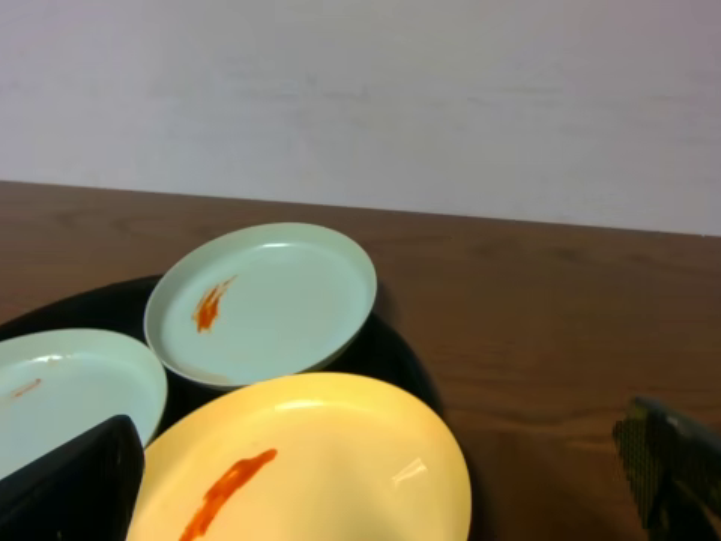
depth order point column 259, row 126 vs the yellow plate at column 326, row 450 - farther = Point column 259, row 126.
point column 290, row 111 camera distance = 57.8 centimeters.
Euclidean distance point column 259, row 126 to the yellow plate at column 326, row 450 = 43.4 centimeters.
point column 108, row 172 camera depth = 68.6 centimeters.
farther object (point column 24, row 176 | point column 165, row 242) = Point column 24, row 176.
